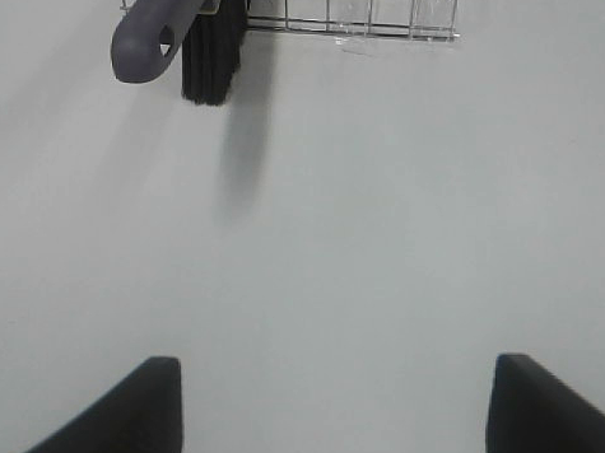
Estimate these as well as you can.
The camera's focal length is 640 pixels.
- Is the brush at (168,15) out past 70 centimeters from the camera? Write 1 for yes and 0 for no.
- 0
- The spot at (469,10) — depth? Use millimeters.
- about 589 millimeters
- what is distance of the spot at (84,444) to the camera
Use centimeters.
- about 8.5 centimeters
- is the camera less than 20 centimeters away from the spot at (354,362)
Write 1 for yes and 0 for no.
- 0
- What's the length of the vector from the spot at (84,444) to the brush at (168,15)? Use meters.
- about 0.312 meters
